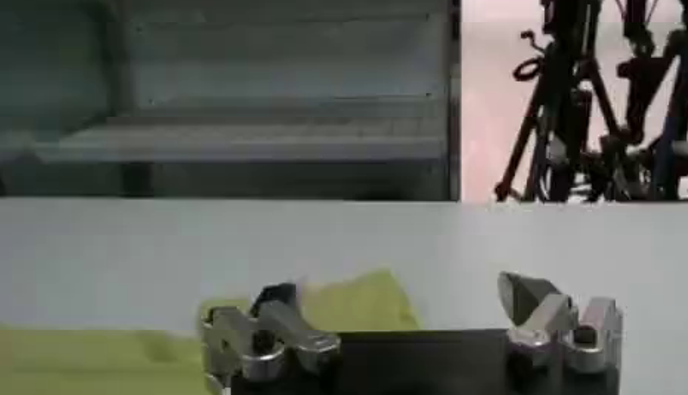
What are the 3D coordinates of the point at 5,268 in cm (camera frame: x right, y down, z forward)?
(-30.3, 6.3, 47.4)

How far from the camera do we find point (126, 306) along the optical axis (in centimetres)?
39.5

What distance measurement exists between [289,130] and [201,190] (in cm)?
49.9

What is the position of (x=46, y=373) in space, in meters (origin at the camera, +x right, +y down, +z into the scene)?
(-0.186, 0.111, 0.331)

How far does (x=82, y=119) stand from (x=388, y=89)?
790 millimetres

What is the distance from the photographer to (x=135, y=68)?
143.0 centimetres

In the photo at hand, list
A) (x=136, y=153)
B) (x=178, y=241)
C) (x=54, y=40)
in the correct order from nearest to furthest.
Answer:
1. (x=178, y=241)
2. (x=136, y=153)
3. (x=54, y=40)

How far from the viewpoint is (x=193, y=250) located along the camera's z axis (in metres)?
0.472

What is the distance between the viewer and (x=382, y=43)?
1.255m

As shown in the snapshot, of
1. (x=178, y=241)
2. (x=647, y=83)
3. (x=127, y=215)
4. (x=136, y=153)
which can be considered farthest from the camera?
(x=136, y=153)

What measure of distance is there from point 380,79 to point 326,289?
38.79 inches

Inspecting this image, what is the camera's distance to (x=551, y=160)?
3.150 ft

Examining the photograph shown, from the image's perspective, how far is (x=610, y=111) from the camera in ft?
3.273

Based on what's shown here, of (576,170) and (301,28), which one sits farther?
(301,28)

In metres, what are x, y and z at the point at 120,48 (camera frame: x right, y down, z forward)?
(-0.612, -0.412, 1.406)

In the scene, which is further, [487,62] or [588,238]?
[487,62]

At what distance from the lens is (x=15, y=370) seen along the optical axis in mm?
337

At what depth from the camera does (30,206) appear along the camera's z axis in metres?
0.616

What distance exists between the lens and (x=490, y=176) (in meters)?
1.338

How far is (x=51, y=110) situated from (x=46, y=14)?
0.748ft

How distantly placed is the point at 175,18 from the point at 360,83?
52.7 centimetres

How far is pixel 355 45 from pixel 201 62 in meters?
0.433

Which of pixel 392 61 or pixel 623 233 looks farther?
pixel 392 61
